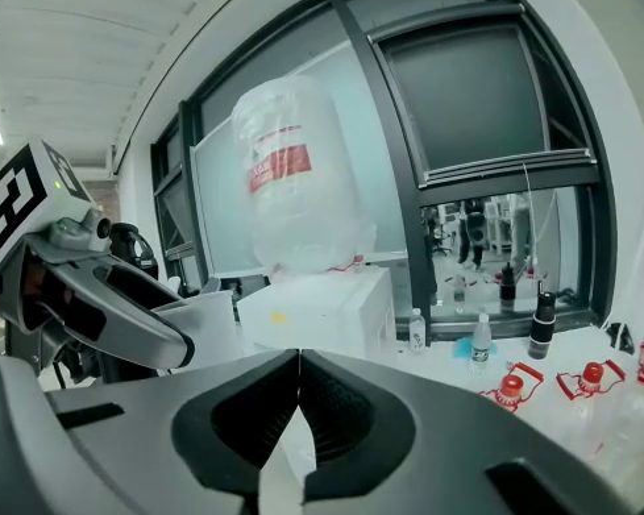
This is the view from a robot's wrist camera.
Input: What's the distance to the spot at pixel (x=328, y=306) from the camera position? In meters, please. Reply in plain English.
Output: The spot at pixel (x=328, y=306) sits about 0.311 metres away.
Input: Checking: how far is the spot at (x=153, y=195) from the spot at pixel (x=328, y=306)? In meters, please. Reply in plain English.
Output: About 2.843 metres apart.
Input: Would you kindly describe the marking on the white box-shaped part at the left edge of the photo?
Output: A black and white square marker pattern
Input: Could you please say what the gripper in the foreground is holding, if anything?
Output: It doesn't appear to be holding anything
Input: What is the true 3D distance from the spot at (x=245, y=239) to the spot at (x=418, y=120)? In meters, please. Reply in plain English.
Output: Just about 1.280 metres.
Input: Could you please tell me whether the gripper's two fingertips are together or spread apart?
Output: Together at the tips
